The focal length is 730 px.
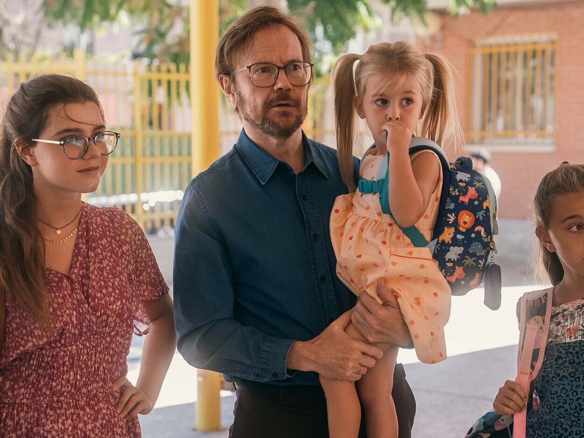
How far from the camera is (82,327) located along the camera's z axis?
80.0 inches

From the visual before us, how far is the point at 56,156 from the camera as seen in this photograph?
200 centimetres

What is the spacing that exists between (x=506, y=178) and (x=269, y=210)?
11.1m

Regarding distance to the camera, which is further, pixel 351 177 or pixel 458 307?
pixel 458 307

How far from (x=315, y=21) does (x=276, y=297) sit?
7.39 m

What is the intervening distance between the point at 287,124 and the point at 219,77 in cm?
33

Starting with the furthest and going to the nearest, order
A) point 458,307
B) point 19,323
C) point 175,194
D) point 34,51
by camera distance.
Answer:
point 34,51 > point 175,194 > point 458,307 > point 19,323

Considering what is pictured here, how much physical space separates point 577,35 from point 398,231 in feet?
36.4

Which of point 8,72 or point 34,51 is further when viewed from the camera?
point 34,51

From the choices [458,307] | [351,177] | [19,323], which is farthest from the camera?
[458,307]

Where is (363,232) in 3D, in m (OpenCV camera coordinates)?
(0.22, 0.04, 2.19)

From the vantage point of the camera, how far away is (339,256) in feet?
7.20

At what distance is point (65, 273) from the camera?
2.06 meters

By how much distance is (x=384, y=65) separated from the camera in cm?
220

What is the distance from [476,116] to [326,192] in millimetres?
11408

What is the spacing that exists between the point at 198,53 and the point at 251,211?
7.35ft

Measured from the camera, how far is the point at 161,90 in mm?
9733

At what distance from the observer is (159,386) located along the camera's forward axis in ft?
7.61

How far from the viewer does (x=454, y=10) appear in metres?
10.1

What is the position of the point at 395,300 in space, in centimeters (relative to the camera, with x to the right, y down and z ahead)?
(30, 23, 211)

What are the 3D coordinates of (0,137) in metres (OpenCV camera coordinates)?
(-0.83, -0.23, 2.09)

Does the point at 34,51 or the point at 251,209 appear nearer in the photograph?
the point at 251,209

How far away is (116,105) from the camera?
8.74m
